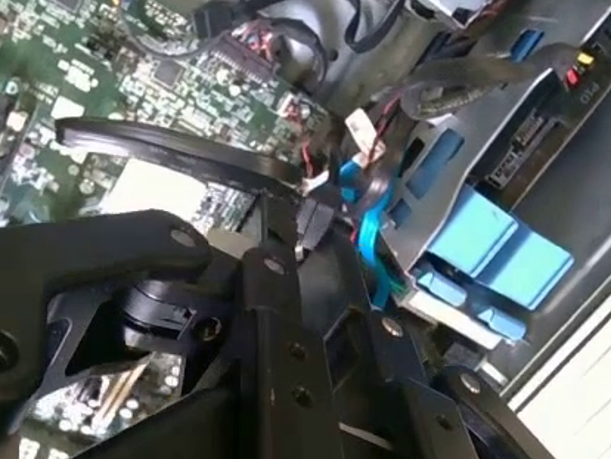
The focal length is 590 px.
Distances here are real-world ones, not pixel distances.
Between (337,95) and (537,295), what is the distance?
16.4 centimetres

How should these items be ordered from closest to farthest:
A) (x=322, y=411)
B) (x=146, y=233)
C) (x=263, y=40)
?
(x=322, y=411), (x=146, y=233), (x=263, y=40)

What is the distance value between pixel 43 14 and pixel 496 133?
0.224m

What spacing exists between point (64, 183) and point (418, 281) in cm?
20.8

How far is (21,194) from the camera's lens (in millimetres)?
319

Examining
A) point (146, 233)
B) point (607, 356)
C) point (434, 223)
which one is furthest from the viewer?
point (607, 356)

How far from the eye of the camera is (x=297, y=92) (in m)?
0.321

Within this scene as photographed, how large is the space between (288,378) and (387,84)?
0.280 m

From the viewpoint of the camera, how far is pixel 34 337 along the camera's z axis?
0.069 metres

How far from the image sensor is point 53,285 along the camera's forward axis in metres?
0.080

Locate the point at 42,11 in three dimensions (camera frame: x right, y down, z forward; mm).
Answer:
(-130, -108, 288)

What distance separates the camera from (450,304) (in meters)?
0.225

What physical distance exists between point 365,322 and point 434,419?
33mm

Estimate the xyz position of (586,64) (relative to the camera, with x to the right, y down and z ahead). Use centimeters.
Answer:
(8.9, -5.2, 19.3)

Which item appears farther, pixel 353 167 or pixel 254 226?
pixel 353 167

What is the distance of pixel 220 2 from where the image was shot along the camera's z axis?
309 mm

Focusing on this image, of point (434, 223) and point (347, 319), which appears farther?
point (434, 223)

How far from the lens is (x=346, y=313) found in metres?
0.124

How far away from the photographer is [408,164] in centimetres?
26.2

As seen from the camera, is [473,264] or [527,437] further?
[473,264]

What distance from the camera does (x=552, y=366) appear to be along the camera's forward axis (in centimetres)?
22.7

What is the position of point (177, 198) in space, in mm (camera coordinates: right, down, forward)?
(-72, -17, 326)
